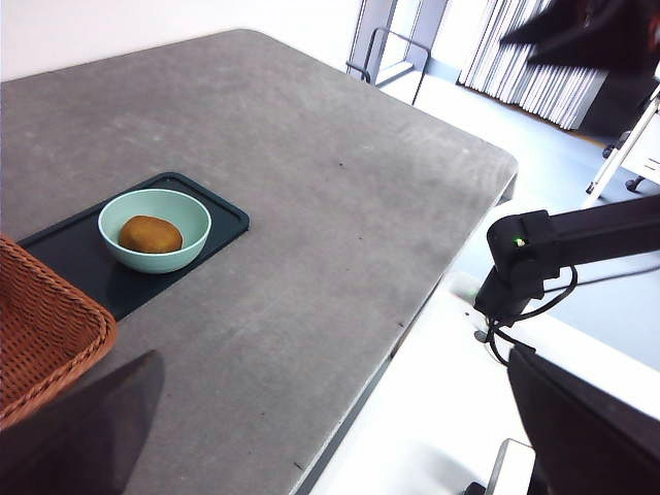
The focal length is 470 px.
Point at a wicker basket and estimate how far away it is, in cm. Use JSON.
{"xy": [46, 330], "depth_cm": 45.3}
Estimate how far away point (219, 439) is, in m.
0.43
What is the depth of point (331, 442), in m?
0.45
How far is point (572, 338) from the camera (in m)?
0.62
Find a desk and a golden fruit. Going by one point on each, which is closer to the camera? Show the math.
Desk: pixel (339, 206), depth ≈ 74.0 cm
Golden fruit: pixel (152, 233), depth ≈ 54.1 cm
Compare the depths: 54.1 < 74.0
Closer to the camera: golden fruit
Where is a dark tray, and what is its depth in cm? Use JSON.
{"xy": [222, 219], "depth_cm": 65.2}
